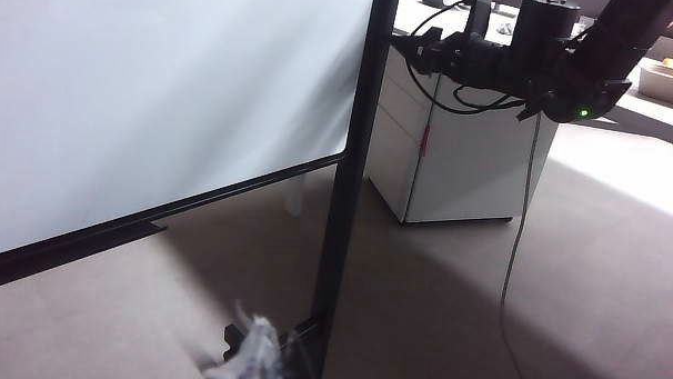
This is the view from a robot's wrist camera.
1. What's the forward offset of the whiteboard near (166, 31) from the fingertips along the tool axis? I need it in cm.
Around 40.0 centimeters.
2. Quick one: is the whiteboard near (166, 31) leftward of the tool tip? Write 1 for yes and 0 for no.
1
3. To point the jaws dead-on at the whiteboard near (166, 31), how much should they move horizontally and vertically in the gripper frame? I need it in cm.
14.5 centimeters to the left, 5.3 centimeters down.
